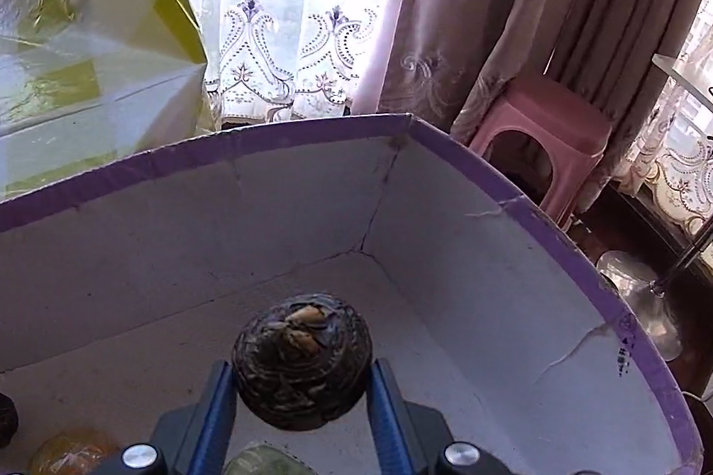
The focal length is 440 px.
Prompt: With view-space z negative in front of the camera, would the dark brown round fruit near x=303, y=358 or the pink stool near x=535, y=105 have a z of smaller magnitude? Answer the pink stool near x=535, y=105 or the dark brown round fruit near x=303, y=358. Return JSON.
Response: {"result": "the dark brown round fruit"}

Prompt: Were the photo printed and hung upside down on a wall, which of the pink stool near x=535, y=105 or the dark brown round fruit near x=303, y=358 would be seen nearer the ceiling? Return JSON.
Response: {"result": "the dark brown round fruit"}

Prompt: A lid slides in horizontally and hides the dark brown round fruit near x=303, y=358 only after hiding the pink stool near x=535, y=105. From which side of the image does it enter: left or right? Return JSON.
Response: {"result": "right"}

Prompt: If the image were rotated by two quarter turns, would the purple-edged cardboard box near x=90, y=297 sit on the left or right? Return JSON.
Response: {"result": "right"}

Prompt: Tearing strips off a print of this image starting at its bottom, which of the dark brown round fruit near x=303, y=358 or the pink stool near x=535, y=105 is torn away first? Return JSON.
Response: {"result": "the dark brown round fruit"}

Prompt: Which side of the image, right or left, is farther from the pink stool near x=535, y=105? Return JSON.
Response: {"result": "left"}

